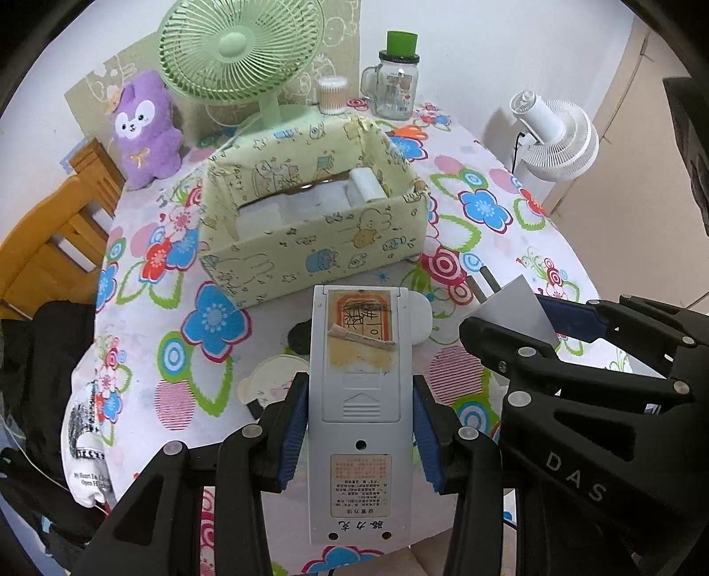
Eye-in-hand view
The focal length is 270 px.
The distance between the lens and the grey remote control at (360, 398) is 11 cm.
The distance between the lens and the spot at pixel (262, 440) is 7 cm.
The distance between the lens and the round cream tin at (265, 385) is 23 cm.
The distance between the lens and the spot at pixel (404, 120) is 43 cm.
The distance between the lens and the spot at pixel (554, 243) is 32 cm.
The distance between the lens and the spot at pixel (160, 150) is 32 cm.
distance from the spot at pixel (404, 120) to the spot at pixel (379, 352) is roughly 50 cm
